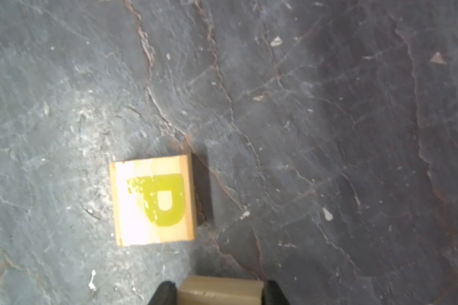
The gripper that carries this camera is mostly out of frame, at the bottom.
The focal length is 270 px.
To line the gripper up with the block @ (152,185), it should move twenty-six millimetres left and thirty-two millimetres up.
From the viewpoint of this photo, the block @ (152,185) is one hundred millimetres away.
